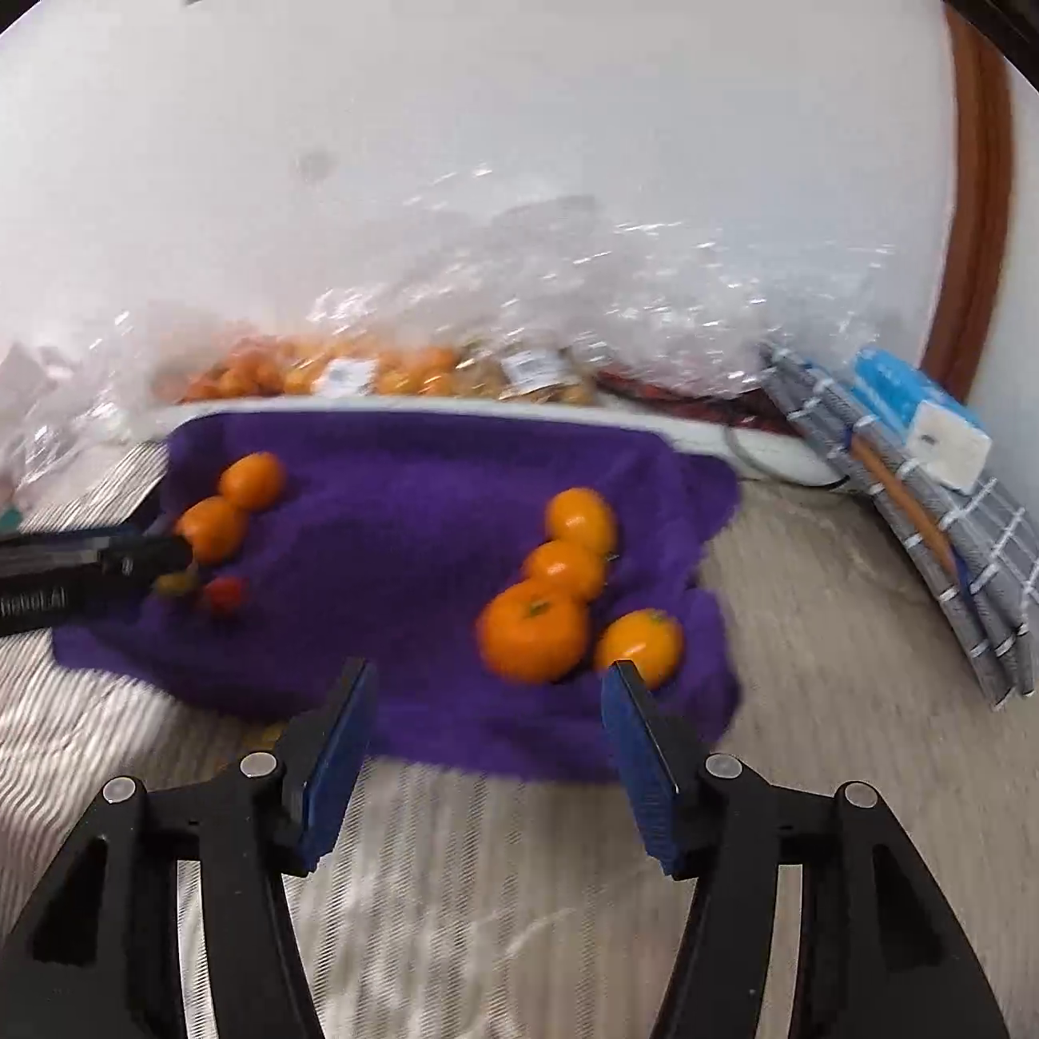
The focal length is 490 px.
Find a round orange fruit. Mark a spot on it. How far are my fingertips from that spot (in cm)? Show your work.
Where the fingertips would meet: at (492, 679), depth ≈ 12.9 cm
Round orange fruit: at (535, 633), depth ≈ 18.5 cm
Ahead = object depth − fingertip depth = 18.5 − 12.9 = 5.6 cm
Right of the fingertips ≈ 1.6 cm
Down from the fingertips ≈ -0.2 cm
Total distance = √(ahead² + right² + down²) = √(5.6² + 1.6² + (-0.2)²) = 5.8 cm
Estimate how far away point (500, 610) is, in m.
0.20
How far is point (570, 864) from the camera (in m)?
0.16
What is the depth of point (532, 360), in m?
0.36
